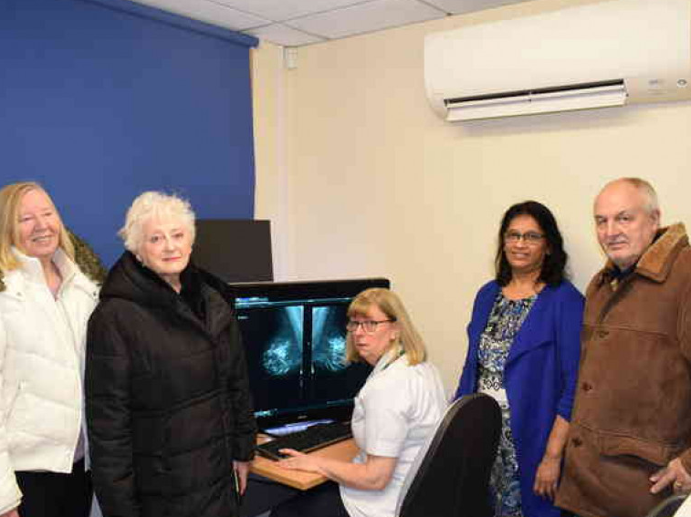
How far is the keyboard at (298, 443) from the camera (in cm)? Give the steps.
Edge pixels: (256, 454), (351, 426)
Actual size ≈ 32.9 cm
Size in pixels = √((351 - 256)² + (454 - 426)²) = 99 px
Focal length ≈ 750 px
Depth = focal length × actual size / size in pixels = 750 × 32.9 / 99 = 249.2 cm
